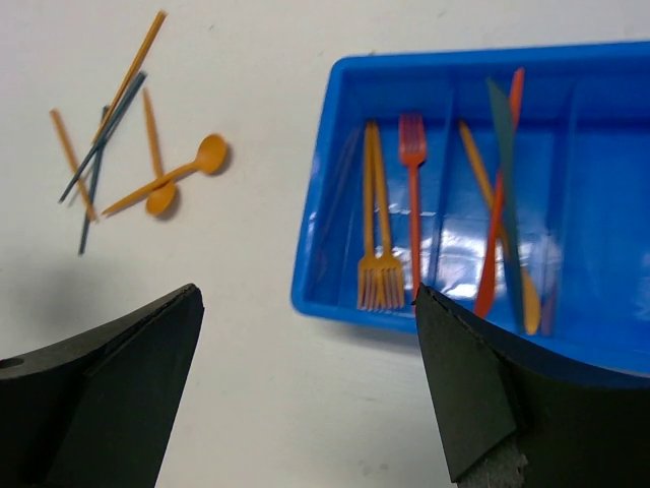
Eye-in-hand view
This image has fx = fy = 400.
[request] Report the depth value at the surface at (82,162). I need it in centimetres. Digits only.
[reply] 47.7
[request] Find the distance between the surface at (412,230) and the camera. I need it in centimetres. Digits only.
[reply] 33.8
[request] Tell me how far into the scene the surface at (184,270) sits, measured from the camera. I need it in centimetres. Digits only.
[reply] 41.7
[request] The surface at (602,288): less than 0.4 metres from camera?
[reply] Yes.
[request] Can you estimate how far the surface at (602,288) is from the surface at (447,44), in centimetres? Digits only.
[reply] 25.2
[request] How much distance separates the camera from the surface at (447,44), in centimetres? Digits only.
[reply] 37.1
